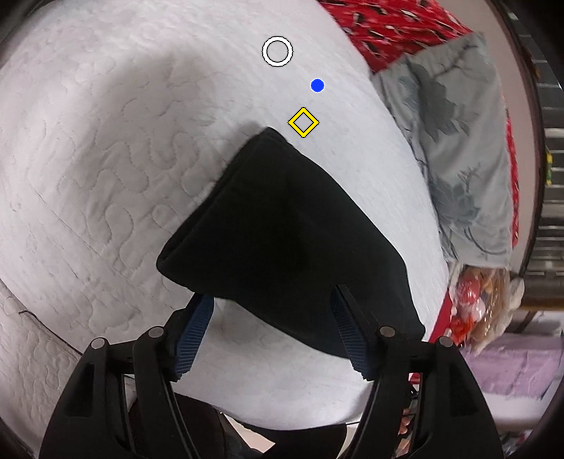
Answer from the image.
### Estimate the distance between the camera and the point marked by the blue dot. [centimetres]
23.4 centimetres.

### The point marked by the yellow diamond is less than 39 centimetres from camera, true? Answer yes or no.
Yes.

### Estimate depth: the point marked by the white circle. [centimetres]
20.4 centimetres.

